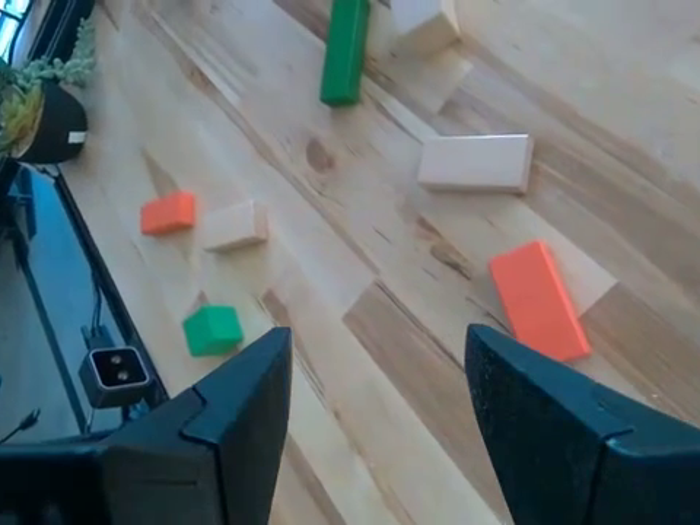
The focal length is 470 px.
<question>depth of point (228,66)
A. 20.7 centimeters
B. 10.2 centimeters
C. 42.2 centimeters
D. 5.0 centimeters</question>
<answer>C. 42.2 centimeters</answer>
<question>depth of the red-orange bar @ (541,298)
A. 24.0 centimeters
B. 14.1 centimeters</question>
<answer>A. 24.0 centimeters</answer>
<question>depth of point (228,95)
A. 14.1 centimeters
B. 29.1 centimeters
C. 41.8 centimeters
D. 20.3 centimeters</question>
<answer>C. 41.8 centimeters</answer>
